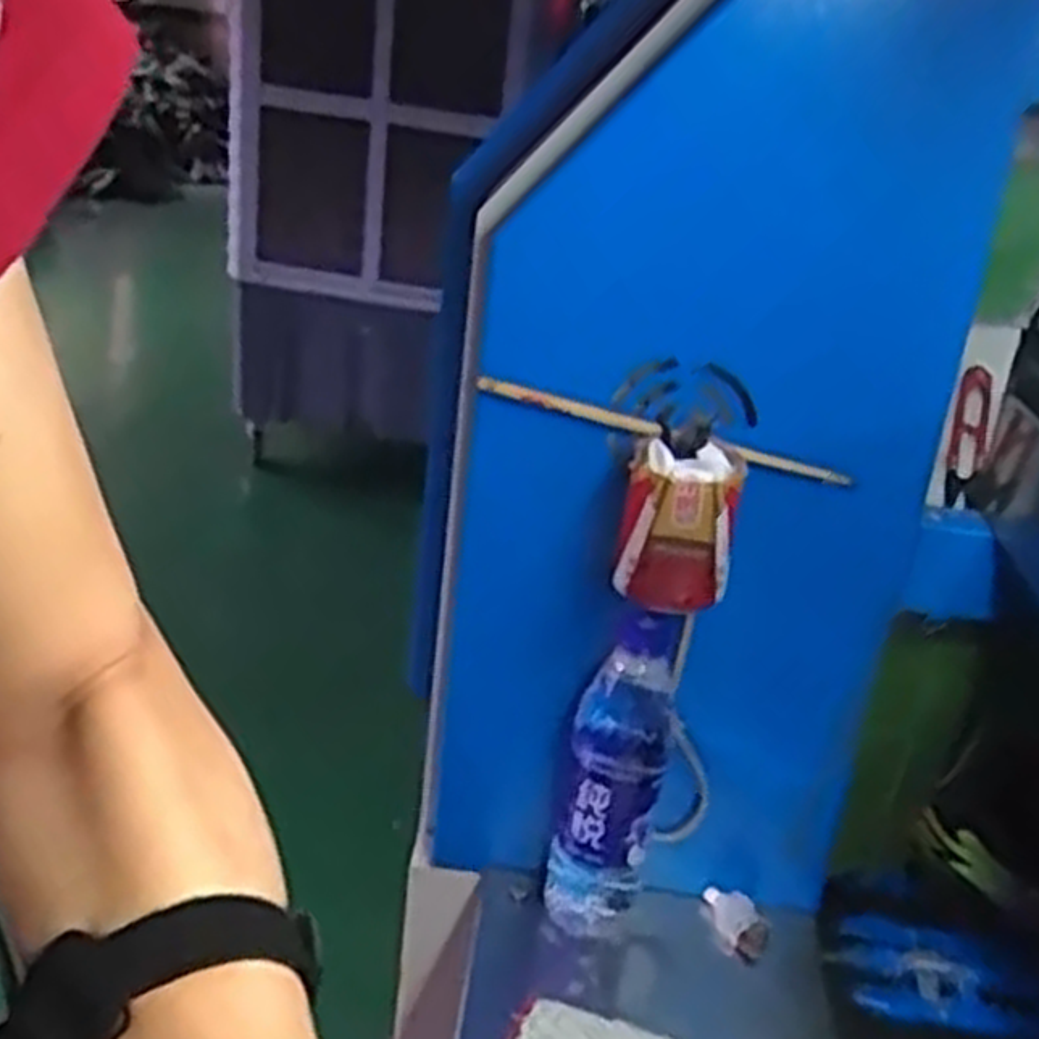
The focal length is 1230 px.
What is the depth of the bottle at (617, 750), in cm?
80.0
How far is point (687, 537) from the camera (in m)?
0.679
